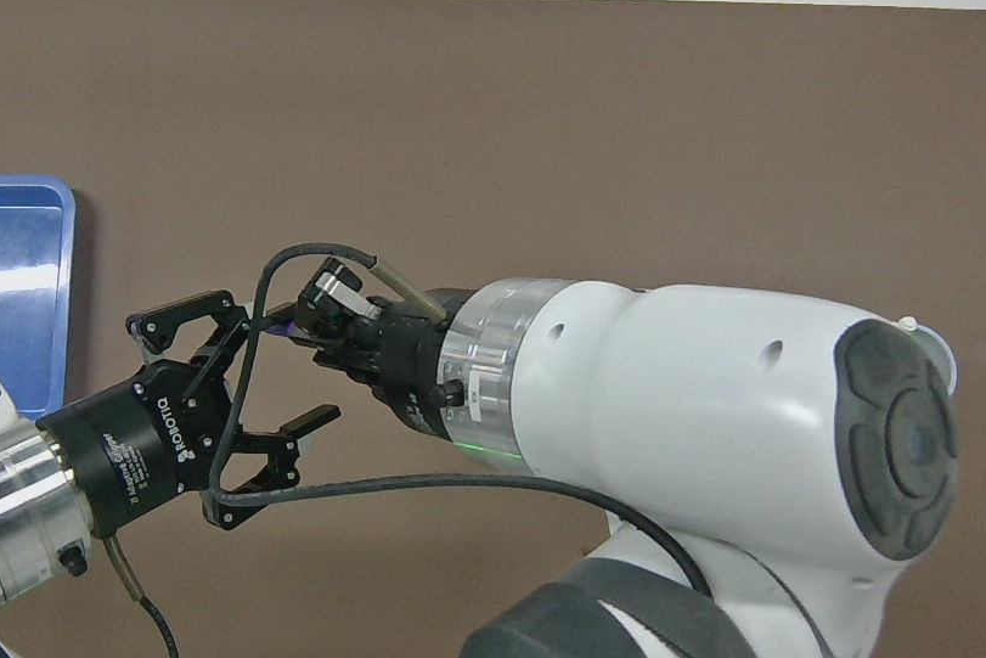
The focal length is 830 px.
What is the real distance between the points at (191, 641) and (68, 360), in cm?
31.0
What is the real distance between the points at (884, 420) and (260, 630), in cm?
72.4
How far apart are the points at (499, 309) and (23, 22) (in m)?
0.826
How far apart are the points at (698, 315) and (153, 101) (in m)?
0.791
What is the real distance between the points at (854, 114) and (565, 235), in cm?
35.2
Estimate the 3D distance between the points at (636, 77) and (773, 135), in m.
0.165
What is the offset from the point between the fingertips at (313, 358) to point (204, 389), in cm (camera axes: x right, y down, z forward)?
-5.5, 1.6, -6.6
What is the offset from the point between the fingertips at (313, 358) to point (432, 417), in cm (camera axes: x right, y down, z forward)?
8.4, 1.9, -18.4
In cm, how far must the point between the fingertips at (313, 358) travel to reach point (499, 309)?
25.0
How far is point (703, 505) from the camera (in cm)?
26.7
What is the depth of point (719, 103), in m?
0.927
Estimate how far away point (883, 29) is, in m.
0.934
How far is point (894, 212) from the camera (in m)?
0.899
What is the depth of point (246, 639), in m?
0.826
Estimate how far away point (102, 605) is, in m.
0.827
